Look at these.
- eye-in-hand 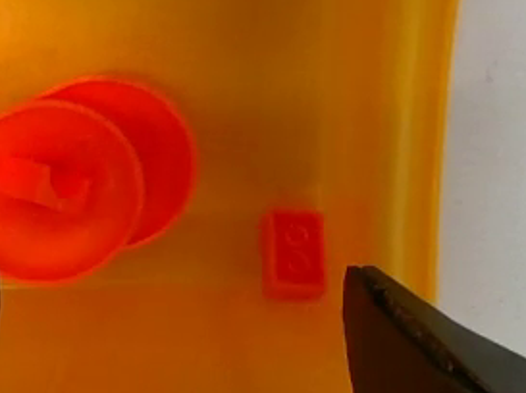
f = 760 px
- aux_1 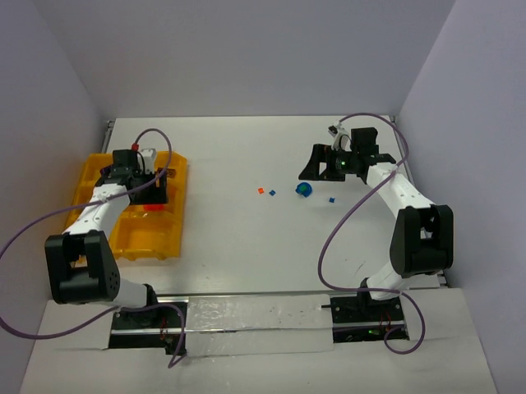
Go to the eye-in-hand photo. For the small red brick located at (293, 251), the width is 17 mm.
